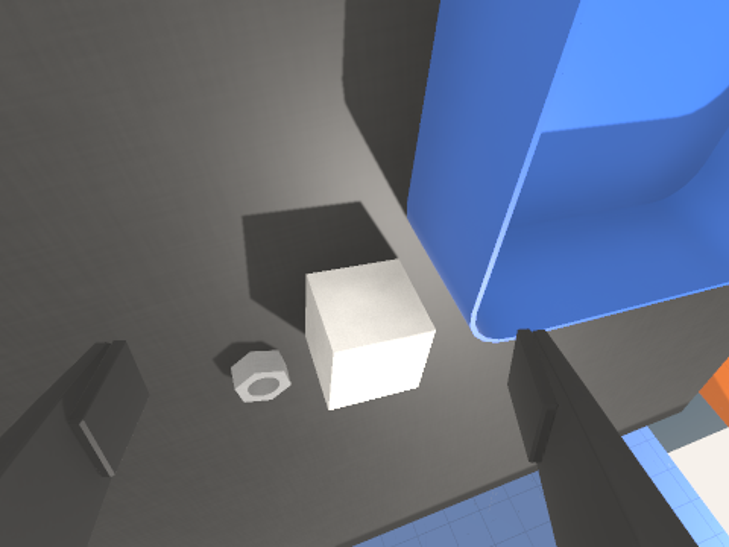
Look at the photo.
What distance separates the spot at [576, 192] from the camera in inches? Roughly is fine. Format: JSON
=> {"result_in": 10}
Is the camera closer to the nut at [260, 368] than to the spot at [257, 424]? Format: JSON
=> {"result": true}
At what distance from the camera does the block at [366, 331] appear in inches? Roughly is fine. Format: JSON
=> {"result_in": 9}
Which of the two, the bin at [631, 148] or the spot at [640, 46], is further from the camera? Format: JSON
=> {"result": "bin at [631, 148]"}
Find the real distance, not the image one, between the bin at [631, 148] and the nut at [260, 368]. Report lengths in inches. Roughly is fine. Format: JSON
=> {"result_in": 8}
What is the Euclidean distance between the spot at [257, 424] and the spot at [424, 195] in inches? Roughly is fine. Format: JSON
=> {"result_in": 8}
